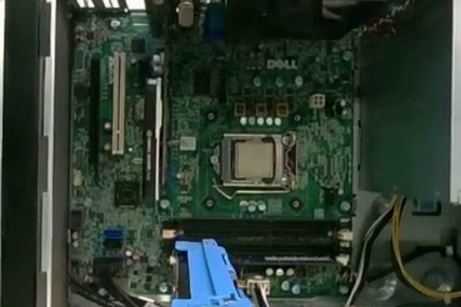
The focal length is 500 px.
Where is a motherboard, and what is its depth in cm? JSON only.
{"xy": [205, 139], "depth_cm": 42.9}
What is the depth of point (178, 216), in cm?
42.7
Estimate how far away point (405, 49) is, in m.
0.353
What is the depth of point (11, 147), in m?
0.271
